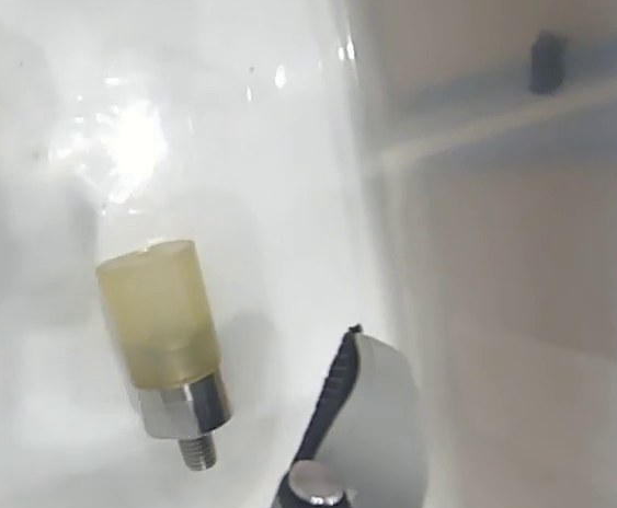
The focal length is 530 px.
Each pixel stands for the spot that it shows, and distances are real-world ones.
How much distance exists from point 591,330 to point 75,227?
11.4 cm

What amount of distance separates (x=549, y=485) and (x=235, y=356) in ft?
0.270

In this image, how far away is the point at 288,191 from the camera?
0.151 metres

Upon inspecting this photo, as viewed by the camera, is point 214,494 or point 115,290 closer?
point 115,290

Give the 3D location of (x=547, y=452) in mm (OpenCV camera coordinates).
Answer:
(53, 45, 131)

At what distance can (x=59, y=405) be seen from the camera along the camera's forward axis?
0.433 ft

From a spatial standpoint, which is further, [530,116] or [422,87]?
[422,87]

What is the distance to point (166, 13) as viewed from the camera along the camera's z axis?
13.3 centimetres

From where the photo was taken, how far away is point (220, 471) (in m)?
0.155

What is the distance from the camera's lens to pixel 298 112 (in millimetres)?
149

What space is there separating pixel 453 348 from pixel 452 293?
1.6 cm

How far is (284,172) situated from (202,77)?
3.2cm

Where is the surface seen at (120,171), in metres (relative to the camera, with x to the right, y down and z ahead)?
(-0.048, -0.022, 0.133)

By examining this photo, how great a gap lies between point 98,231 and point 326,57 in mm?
73

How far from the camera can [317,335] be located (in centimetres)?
16.1

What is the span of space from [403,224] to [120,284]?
3.09 inches

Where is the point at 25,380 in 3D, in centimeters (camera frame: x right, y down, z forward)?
(-7.6, 3.3, 12.8)

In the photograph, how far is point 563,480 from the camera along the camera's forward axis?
12.8 cm

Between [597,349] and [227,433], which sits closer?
[597,349]

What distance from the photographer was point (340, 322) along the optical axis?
16.3cm

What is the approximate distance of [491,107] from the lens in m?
0.121
